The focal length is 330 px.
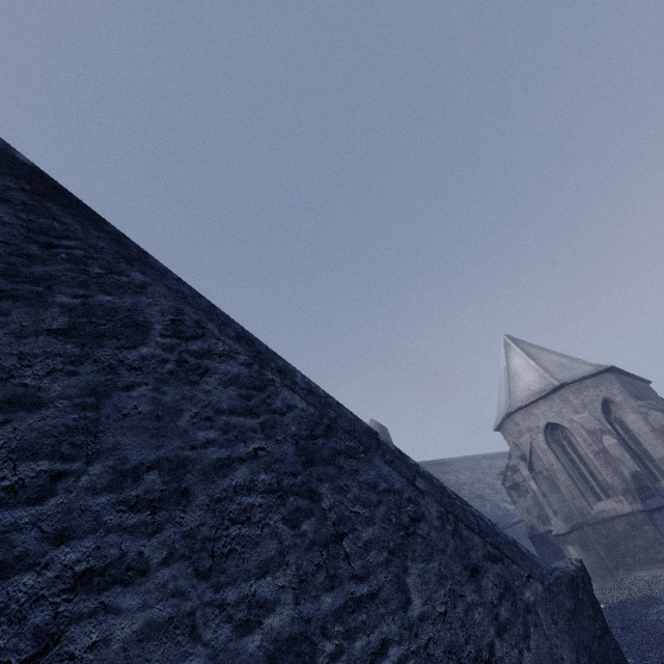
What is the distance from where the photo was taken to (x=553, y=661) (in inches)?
86.7

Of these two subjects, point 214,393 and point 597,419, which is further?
point 597,419

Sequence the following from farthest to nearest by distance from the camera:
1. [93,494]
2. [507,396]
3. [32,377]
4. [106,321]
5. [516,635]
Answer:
[507,396]
[516,635]
[106,321]
[32,377]
[93,494]

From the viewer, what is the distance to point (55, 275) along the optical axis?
79.5 inches

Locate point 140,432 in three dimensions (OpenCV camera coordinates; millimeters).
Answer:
(-998, 522, 1731)

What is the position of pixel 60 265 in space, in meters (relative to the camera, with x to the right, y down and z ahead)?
(-1.70, -0.42, 2.08)

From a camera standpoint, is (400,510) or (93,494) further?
(400,510)

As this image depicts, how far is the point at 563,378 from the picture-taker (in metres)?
16.1

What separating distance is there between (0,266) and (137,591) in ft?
6.14

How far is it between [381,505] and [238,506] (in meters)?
0.99

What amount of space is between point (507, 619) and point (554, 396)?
16.7 meters

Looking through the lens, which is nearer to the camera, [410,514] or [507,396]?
[410,514]

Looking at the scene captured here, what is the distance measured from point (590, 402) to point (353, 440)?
57.1 feet

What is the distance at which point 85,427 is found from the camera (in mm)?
1613

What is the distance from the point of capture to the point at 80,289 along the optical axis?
2047mm

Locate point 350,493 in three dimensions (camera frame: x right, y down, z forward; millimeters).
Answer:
(119, 1054, 2170)

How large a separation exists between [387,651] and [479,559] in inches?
41.0

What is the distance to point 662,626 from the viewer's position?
9109 millimetres

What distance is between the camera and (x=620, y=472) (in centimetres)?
1319

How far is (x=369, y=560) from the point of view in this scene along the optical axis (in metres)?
1.96

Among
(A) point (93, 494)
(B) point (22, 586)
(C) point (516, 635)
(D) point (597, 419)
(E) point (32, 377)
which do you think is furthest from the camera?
(D) point (597, 419)

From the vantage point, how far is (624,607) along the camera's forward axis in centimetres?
1009

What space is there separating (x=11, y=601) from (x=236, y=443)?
1016 mm
